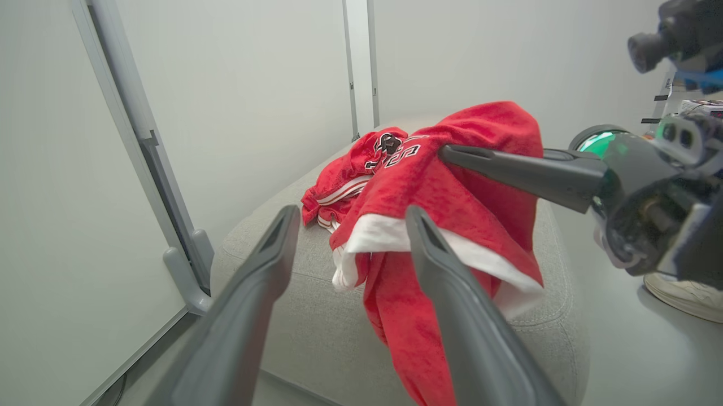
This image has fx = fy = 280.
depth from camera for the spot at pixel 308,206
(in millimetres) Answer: The camera sees the spot at pixel 308,206 at a depth of 443 millimetres.
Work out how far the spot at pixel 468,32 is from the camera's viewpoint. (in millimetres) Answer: The spot at pixel 468,32 lies at roughly 1157 millimetres from the camera.
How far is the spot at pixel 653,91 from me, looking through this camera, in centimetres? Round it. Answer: The camera is separated from the spot at pixel 653,91 by 100 centimetres.
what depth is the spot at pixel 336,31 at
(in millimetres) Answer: Measured from the camera, the spot at pixel 336,31 is 1263 millimetres away.
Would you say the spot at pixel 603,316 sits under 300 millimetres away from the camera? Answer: no
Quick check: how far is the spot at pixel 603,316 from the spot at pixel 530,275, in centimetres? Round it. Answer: Between the spot at pixel 603,316 and the spot at pixel 530,275, the distance is 70 centimetres.
